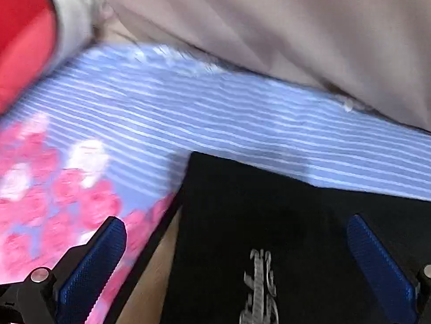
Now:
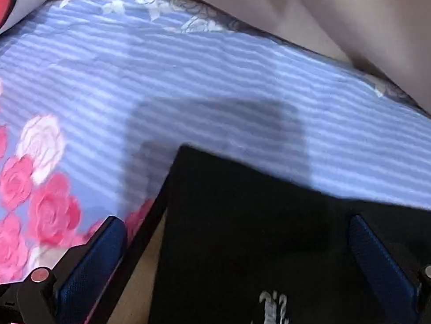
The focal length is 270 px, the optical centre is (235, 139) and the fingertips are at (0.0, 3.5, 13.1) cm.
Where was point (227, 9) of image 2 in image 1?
[225, 56]
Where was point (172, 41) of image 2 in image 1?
[185, 82]
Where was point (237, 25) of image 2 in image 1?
[233, 68]
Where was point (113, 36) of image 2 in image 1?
[138, 79]
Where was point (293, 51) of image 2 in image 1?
[277, 83]
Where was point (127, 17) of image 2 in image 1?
[148, 64]
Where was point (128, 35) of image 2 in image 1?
[150, 78]
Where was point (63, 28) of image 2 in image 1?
[97, 74]
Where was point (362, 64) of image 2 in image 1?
[332, 88]
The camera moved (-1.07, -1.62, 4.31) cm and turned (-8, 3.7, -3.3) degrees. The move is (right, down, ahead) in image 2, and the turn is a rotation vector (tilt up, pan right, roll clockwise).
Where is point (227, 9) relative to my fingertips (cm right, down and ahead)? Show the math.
In image 1: (225, 56)
Lens distortion: large, but it mostly cancels out here
With the camera's turn undone = (225, 56) rotated by (8, -3.7, 3.3) degrees = (213, 11)
Parallax in x = 213 - 227 = -14 px
Pixels from centre = 213 - 235 = -22 px
Depth = (focal length * move right - pixels from centre * move ahead) / parallax = (270 * (-1.07) - (-22) * 4.31) / (-14) = (-288.9 - (-94.82)) / (-14) = -194.08 / (-14) = 13.9 cm
Right of the camera ≈ -0.4 cm
Down from the camera ≈ -7.3 cm
From the fingertips = (right, down, depth) - fingertips = (-0.4, -7.3, 13.9) - (0.0, 3.5, 13.1) = (-0.4, -10.8, 0.8) cm
Is that point where the fingertips would close? no
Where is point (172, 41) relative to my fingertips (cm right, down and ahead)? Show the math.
In image 1: (185, 82)
Lens distortion: small
With the camera's turn undone = (185, 82) rotated by (8, -3.7, 3.3) degrees = (169, 37)
Parallax in y = 37 - 41 = -4 px, too small to triangulate
Depth by eye ≈ 13.7 cm
Right of the camera ≈ -3.4 cm
Down from the camera ≈ -5.3 cm
From the fingertips = (right, down, depth) - fingertips = (-3.4, -5.3, 13.7) - (0.0, 3.5, 13.1) = (-3.4, -8.8, 0.6) cm
Is that point where the fingertips would close? no
